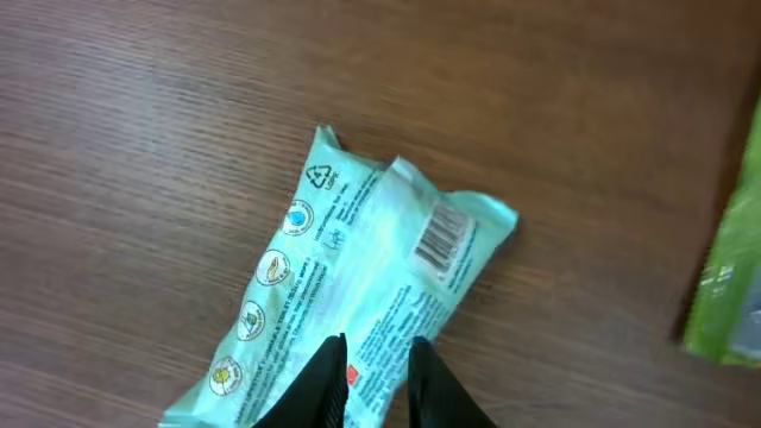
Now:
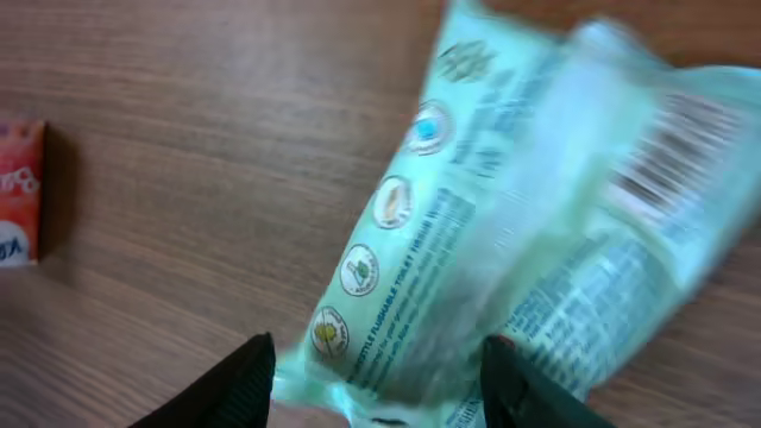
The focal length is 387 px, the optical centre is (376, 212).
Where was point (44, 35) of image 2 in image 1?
out of view
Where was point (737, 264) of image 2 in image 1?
[462, 323]
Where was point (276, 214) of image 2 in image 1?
[145, 279]
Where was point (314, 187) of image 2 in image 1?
[183, 258]
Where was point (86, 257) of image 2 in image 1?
out of view
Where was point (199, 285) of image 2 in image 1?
[52, 344]
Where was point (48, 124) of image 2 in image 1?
out of view
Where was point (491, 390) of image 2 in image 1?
on the gripper
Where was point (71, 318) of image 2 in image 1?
out of view
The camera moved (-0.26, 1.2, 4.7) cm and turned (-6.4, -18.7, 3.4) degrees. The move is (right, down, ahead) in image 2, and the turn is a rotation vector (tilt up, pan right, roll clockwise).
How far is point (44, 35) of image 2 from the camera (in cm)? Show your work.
Same point in image 1: out of view, so can't triangulate
Depth by eye: about 18.5 cm
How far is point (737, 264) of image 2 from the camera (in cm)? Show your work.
Same point in image 1: (462, 323)
Lens distortion: small
Without the rotation = (462, 323) rotated by (6.4, 18.7, -3.4) degrees = (612, 280)
Shift in x = 612 - 737 = -125 px
Pixels from centre = 612 - 376 = 236 px
Depth = (focal length * move right - pixels from centre * move ahead) / shift = (387 * (-0.26) - 236 * 4.7) / (-125) = (-100.62 - 1109.2) / (-125) = -1209.82 / (-125) = 9.7 cm
